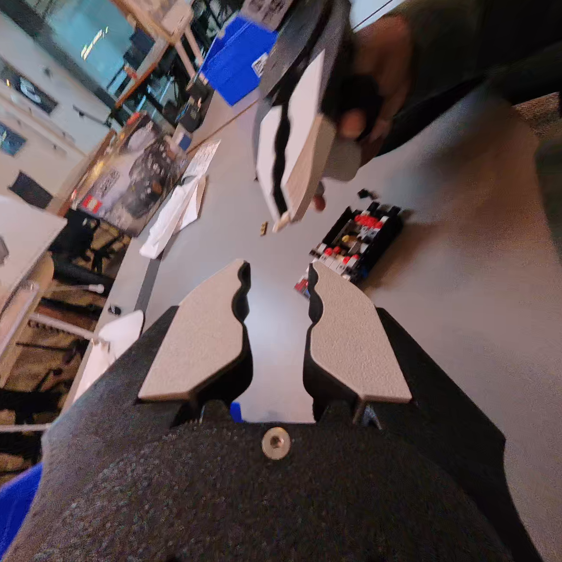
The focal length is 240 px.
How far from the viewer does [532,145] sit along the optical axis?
0.664 ft

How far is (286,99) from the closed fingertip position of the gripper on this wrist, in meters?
0.128

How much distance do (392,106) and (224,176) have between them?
0.388 meters

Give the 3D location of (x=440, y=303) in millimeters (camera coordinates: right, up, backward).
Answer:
(129, -19, -191)

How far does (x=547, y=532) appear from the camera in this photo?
4.78 inches

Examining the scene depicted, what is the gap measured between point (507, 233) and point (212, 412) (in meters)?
0.244

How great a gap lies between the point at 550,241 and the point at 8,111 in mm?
6229

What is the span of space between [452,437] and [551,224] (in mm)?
213

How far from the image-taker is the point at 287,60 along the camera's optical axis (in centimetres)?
15.8

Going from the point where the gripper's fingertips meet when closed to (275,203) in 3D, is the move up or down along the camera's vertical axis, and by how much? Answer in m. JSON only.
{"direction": "up", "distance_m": 0.041}

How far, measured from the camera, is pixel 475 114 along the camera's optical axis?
0.802 feet

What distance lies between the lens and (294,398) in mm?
222

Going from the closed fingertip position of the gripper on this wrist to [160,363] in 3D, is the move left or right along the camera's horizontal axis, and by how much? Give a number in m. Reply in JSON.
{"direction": "left", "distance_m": 0.034}

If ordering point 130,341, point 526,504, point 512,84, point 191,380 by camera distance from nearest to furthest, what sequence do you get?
point 191,380 → point 526,504 → point 512,84 → point 130,341

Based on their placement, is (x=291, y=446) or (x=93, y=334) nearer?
(x=291, y=446)

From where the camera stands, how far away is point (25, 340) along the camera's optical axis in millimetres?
3220

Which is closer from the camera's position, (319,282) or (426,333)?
(319,282)

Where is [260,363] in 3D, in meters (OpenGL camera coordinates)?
(-0.023, -0.091, -0.259)

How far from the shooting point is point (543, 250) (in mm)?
169

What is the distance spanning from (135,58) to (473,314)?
6.930 meters

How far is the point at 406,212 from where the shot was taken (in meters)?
0.241

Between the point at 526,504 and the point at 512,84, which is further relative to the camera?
the point at 512,84

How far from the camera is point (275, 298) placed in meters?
0.287

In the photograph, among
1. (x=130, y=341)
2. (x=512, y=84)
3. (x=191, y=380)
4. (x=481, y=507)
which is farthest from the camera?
(x=130, y=341)

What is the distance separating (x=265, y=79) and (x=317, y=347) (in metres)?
0.209

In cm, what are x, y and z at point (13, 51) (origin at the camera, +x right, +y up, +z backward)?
(-440.3, 376.8, -387.9)

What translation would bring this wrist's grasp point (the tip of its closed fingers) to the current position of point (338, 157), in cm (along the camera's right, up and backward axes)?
(3.9, 7.1, -1.0)
